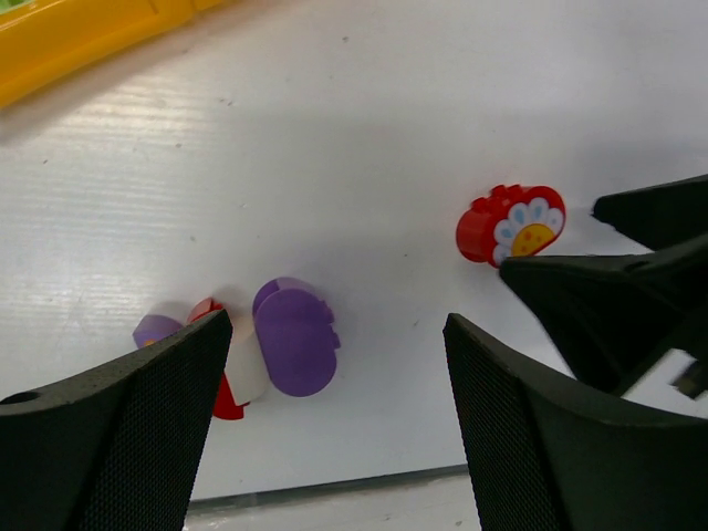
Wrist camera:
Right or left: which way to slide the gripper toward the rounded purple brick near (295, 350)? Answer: Left
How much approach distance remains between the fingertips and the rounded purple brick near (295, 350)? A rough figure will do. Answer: 0.03 meters
